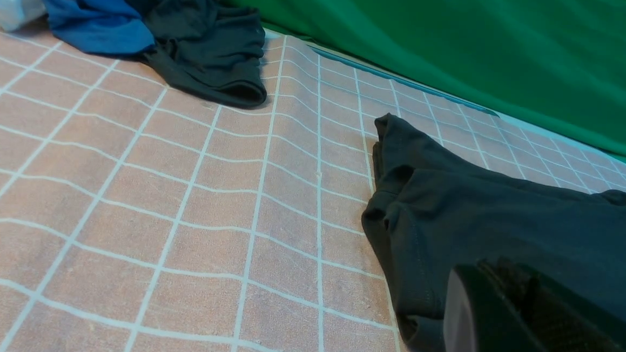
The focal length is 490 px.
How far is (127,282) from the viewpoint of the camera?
0.817ft

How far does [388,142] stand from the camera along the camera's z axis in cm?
44.5

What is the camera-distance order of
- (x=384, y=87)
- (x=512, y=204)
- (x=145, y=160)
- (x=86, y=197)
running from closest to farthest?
(x=86, y=197) < (x=145, y=160) < (x=512, y=204) < (x=384, y=87)

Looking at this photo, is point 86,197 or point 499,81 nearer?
point 86,197

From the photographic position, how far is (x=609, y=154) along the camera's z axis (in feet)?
2.289

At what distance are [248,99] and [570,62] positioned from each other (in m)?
0.439

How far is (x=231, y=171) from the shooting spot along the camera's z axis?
0.355 metres

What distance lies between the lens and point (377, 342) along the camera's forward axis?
10.93 inches

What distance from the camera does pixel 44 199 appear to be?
272 mm

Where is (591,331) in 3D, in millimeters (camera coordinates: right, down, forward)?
(50, 28, 89)

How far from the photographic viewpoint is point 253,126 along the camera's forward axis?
1.365 feet

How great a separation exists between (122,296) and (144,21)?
31.2 cm

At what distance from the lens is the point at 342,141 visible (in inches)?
17.98

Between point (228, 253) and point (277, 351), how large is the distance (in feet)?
0.219

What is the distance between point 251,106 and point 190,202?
0.500 ft

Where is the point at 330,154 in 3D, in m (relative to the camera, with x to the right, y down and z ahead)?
(0.016, -0.019, 0.430)

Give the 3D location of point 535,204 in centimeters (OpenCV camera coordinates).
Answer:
(18.8, 2.4, 41.7)

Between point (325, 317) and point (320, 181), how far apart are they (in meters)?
0.135

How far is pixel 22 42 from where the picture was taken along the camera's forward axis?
396 millimetres

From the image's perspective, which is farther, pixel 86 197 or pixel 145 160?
pixel 145 160

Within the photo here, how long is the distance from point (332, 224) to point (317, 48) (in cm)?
34.1

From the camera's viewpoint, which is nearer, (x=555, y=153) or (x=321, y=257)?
(x=321, y=257)

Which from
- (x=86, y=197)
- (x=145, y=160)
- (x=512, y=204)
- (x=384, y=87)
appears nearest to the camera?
(x=86, y=197)
